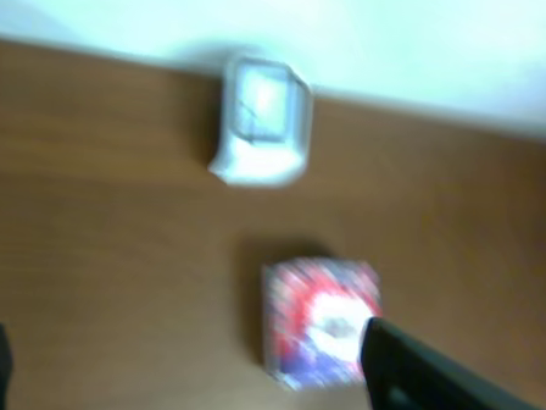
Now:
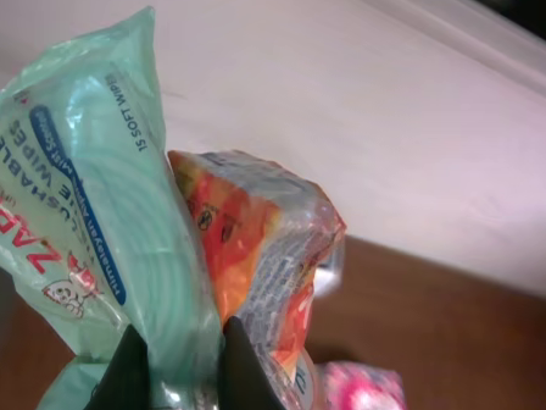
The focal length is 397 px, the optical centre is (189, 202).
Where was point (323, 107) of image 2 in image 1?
out of view
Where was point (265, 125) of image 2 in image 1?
out of view
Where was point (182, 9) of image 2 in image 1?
out of view
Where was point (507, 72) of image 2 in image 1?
out of view
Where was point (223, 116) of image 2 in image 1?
out of view
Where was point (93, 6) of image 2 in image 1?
out of view
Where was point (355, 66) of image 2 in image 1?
out of view
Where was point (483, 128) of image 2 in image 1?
out of view
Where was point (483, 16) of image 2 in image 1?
out of view
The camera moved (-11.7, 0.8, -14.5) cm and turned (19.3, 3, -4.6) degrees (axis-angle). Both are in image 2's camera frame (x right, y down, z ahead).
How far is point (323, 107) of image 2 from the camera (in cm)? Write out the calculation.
Match in image 1: out of view, so can't triangulate
Estimated depth ≈ 48.2 cm
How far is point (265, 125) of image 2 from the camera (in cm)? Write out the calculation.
Match in image 1: out of view, so can't triangulate
Estimated depth ≈ 51.3 cm
